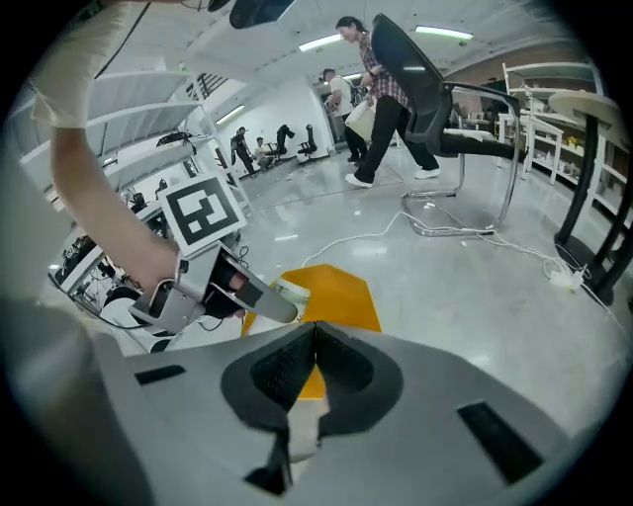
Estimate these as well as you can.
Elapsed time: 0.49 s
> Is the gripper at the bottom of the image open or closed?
The gripper appears to be closed, with its fingertips meeting.
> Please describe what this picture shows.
A wide-angle view from a gripper shows a bright indoor workspace with a glossy floor, shelving, chairs and several people, while an arm at the left holds a device bearing a black-and-white square marker.
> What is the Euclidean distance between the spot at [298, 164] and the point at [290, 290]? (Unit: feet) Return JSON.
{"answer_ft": 18}
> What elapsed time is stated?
The stated elapsed time is 0.49 s.
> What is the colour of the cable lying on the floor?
White
